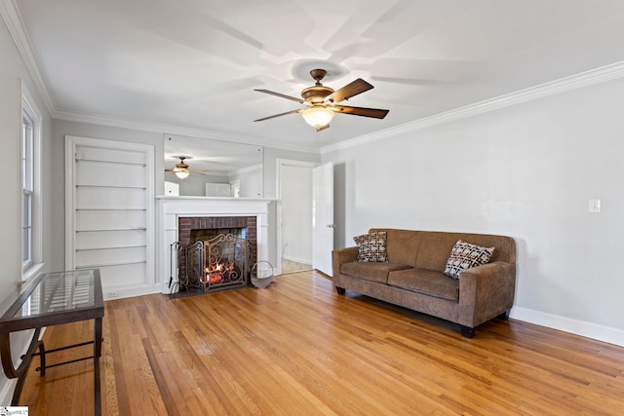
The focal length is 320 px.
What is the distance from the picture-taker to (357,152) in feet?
18.2

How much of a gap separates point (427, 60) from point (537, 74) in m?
1.18

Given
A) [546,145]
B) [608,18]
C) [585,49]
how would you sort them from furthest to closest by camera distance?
[546,145]
[585,49]
[608,18]

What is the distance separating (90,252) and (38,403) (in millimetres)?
2625

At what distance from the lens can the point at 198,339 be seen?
297cm

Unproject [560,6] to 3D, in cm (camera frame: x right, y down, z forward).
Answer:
(153, -124, 197)

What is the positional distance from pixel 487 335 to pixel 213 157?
14.0ft

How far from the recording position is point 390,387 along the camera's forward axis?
7.16ft

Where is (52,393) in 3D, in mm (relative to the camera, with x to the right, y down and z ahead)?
(-1722, 1227, 2121)

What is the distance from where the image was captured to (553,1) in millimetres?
1926

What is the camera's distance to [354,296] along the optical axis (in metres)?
4.41

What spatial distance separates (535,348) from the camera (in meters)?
2.79

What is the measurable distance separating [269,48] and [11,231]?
2185 mm

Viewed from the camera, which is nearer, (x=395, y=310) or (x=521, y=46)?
(x=521, y=46)

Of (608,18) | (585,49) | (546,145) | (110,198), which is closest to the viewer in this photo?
(608,18)

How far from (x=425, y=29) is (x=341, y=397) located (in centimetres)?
253

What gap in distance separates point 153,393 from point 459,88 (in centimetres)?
372

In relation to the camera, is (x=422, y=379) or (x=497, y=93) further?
(x=497, y=93)

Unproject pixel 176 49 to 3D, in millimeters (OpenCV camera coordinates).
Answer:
(-1032, -1215, 2447)

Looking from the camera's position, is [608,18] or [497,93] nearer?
[608,18]

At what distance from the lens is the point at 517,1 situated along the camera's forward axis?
1922mm

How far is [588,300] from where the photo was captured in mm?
3012

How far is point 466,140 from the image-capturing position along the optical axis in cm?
400
